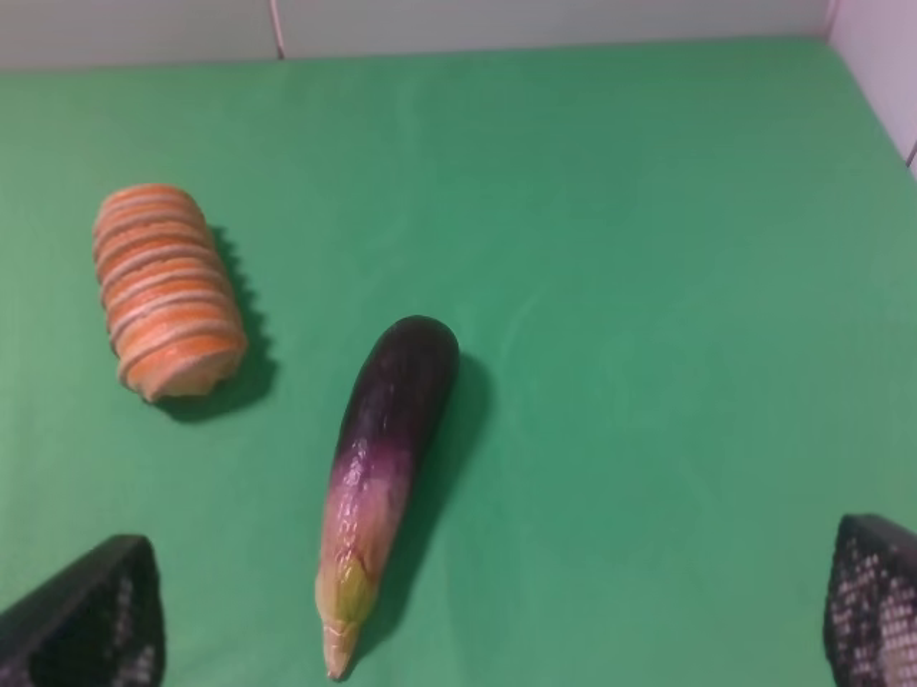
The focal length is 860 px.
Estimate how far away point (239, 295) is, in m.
0.486
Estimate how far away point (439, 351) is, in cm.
42.2
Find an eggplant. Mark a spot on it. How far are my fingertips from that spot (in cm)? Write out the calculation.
Where the fingertips would meet: pixel (489, 571), depth ≈ 12.0 cm
Eggplant: pixel (406, 379), depth ≈ 40.3 cm
Forward = object depth - fingertip depth = 40.3 - 12.0 = 28.3 cm
Right of the fingertips ≈ -2.8 cm
Down from the fingertips ≈ -1.6 cm
Distance = √(forward² + right² + down²) = √(28.3² + (-2.8)² + (-1.6)²) = 28.5 cm
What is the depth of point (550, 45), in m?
0.662
